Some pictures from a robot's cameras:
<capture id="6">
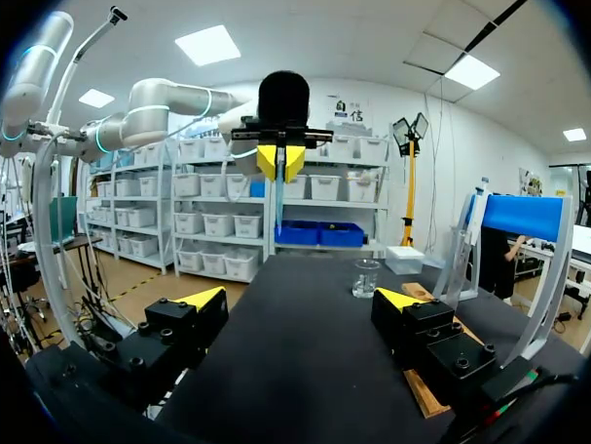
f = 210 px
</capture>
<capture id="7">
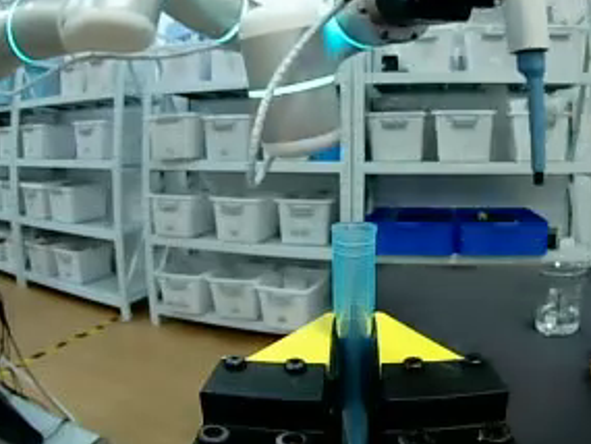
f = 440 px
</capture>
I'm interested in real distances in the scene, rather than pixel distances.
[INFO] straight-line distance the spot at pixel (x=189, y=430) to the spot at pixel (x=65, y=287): 1.7 m
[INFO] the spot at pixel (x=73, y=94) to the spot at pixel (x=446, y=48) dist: 2.3 m
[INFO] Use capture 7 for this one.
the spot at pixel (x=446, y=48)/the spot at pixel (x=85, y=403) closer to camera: the spot at pixel (x=85, y=403)
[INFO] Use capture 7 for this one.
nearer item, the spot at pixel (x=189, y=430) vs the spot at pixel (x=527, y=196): the spot at pixel (x=189, y=430)
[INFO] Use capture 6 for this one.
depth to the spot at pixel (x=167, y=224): 2.4 m
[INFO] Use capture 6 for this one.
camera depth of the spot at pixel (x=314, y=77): 2.3 m
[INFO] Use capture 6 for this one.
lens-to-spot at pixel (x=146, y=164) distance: 2.1 m
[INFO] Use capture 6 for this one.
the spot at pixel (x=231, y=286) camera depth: 2.1 m
